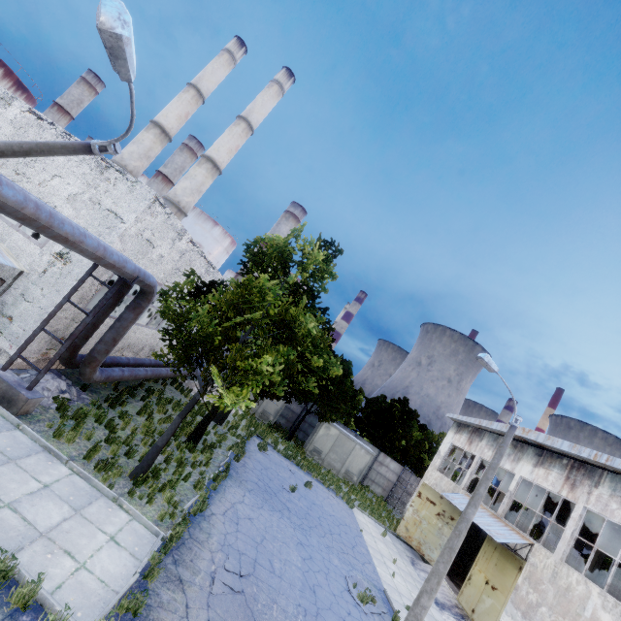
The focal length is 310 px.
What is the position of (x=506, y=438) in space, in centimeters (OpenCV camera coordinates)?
(744, 483, 1176)

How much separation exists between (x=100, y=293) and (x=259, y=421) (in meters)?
16.0

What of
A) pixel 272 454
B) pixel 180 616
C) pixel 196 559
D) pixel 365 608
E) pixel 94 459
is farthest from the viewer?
pixel 272 454

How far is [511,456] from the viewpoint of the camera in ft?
64.4

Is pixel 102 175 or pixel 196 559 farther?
pixel 102 175

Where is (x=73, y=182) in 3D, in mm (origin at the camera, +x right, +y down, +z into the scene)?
(-8954, -4816, 11719)

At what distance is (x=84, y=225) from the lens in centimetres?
1145

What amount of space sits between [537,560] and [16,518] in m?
20.0

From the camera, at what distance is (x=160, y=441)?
980 centimetres

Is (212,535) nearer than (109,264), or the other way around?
(109,264)

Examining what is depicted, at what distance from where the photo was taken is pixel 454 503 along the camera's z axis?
19328mm

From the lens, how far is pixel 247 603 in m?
8.06

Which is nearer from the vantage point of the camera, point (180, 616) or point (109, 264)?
point (180, 616)

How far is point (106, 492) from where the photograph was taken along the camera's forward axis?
8.29 metres

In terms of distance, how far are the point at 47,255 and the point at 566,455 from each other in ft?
84.7

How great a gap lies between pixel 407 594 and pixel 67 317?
19.2m

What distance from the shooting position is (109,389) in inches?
559

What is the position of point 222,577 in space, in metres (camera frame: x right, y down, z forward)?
(-2.33, 7.09, 8.23)

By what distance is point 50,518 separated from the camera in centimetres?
668

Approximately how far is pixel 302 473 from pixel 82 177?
2062 cm

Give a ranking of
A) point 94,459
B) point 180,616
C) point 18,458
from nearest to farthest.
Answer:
point 180,616, point 18,458, point 94,459

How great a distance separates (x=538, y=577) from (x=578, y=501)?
12.9 feet

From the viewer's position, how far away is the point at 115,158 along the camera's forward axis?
107ft
